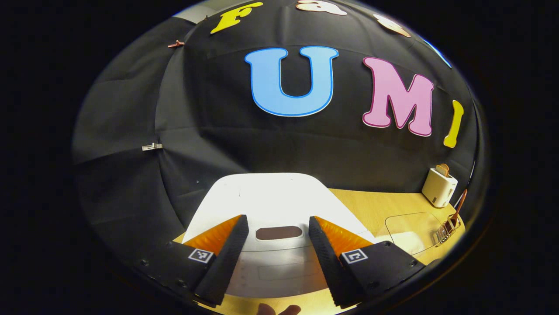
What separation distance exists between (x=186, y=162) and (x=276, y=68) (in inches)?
25.43

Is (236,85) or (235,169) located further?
(235,169)

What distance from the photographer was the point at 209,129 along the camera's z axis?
23.80 inches

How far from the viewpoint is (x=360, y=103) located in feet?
1.255

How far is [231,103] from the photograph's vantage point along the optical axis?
0.515 metres

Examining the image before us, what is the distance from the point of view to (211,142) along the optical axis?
65.0 centimetres

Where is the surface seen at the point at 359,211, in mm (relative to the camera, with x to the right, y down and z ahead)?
(313, 221, 450)

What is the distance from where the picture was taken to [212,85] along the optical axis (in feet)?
1.624

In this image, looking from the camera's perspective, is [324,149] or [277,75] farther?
[324,149]

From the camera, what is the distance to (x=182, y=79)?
0.495 metres

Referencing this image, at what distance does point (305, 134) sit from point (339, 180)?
0.920 feet

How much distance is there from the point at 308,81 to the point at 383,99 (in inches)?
10.87

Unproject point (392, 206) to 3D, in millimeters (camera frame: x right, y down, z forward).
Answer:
(502, 225, 433)

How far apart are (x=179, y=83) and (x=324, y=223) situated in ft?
2.891

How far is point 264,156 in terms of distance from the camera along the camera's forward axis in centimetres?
60.3

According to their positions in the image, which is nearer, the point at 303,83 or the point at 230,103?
the point at 303,83

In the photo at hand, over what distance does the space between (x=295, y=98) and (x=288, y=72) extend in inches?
4.48

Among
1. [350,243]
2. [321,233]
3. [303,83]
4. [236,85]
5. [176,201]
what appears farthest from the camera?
[176,201]

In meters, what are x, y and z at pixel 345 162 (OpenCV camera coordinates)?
(0.267, 0.008, 0.518)

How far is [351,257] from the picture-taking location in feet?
0.197

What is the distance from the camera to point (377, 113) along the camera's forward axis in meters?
0.376

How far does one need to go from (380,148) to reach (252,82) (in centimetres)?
56.9

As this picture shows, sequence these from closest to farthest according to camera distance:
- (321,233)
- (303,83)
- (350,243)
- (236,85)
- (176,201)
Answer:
(350,243) < (321,233) < (303,83) < (236,85) < (176,201)
